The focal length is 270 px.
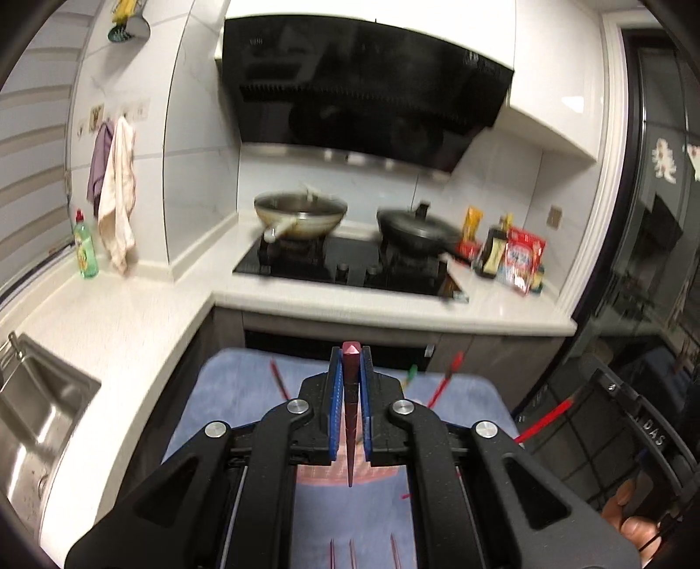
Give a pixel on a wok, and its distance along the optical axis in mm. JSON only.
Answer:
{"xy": [302, 215], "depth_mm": 777}

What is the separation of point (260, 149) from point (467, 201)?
3.187 ft

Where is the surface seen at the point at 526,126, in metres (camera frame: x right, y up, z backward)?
(0.682, 0.611, -0.743)

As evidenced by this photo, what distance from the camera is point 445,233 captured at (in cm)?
83.3

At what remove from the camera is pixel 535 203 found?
1.122 meters

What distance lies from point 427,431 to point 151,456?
0.569 meters

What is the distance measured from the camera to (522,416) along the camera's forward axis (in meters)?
1.219

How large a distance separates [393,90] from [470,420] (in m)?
0.899

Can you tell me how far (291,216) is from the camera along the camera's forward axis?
761 mm

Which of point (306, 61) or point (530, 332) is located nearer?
point (306, 61)

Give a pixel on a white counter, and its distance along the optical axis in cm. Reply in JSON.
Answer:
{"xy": [481, 311], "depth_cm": 79.7}

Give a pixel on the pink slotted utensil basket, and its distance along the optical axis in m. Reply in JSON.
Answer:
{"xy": [324, 473], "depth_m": 0.326}

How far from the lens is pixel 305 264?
2.874 feet

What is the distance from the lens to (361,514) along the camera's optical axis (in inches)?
11.95

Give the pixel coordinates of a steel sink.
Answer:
(31, 403)

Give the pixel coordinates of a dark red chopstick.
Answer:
(350, 420)

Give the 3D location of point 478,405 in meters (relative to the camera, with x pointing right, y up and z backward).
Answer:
(0.298, -0.284, -0.534)

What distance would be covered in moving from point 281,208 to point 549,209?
1207 mm

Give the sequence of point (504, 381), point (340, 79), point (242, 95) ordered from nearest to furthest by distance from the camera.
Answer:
1. point (340, 79)
2. point (242, 95)
3. point (504, 381)

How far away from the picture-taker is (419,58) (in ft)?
1.803

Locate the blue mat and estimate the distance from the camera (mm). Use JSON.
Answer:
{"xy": [228, 385], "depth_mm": 478}

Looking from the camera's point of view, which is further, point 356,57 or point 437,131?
point 437,131

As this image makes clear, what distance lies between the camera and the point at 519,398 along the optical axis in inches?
40.62
